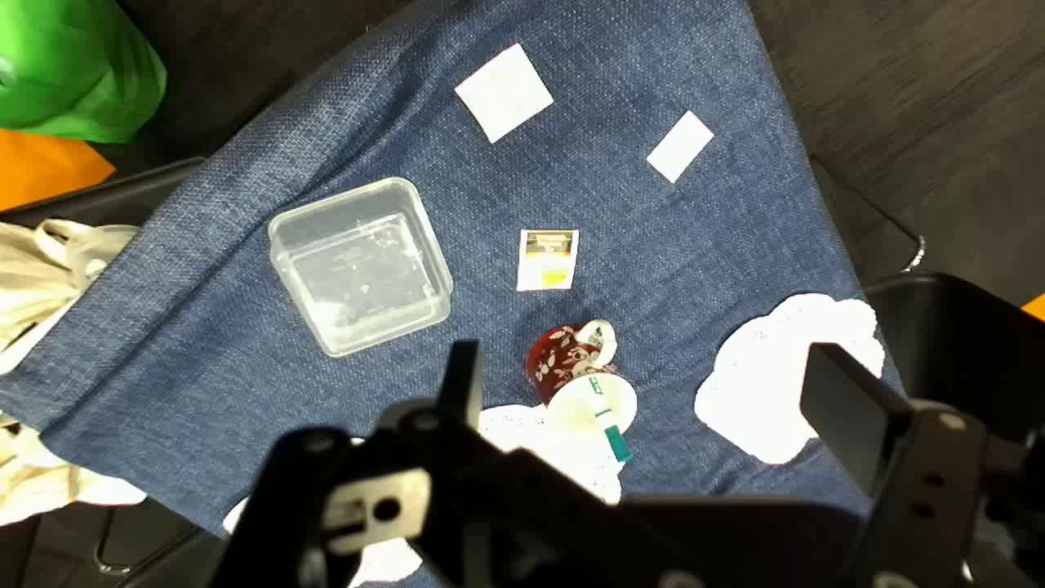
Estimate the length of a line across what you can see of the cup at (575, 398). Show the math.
Physical span ≈ 8.1 cm
Opposite edges: (547, 408), (627, 381)
Span in the image = √((627 − 547)² + (408 − 381)²) = 84 px
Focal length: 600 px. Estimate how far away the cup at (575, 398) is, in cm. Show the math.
Depth = focal length × physical span ÷ span in the image = 600 × 8.1 ÷ 84 = 57.9 cm
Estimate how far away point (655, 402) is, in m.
0.721
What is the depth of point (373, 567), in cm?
74.9
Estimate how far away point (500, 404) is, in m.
0.671
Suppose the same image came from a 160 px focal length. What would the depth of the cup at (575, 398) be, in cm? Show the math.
Depth = focal length × physical span ÷ span in the image = 160 × 8.1 ÷ 84 = 15.4 cm
